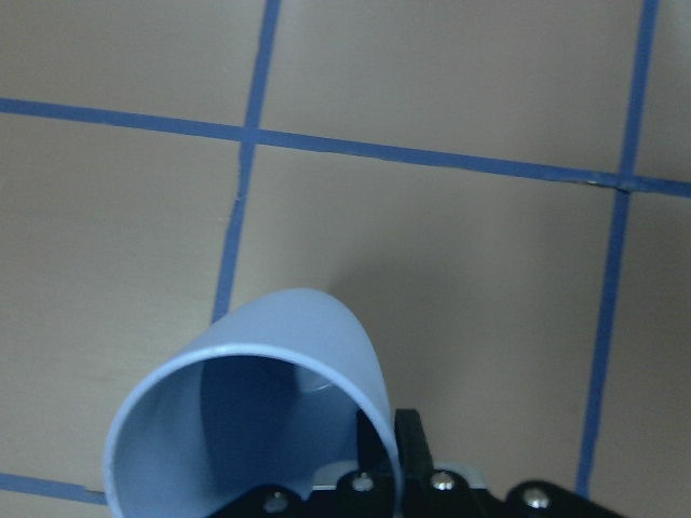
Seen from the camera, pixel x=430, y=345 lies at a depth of 12.3 in.
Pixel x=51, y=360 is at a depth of 12.3 in.
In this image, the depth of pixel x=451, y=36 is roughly 12.7 in.
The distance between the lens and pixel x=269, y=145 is 12.5 in.
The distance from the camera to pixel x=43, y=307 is 12.4 in.
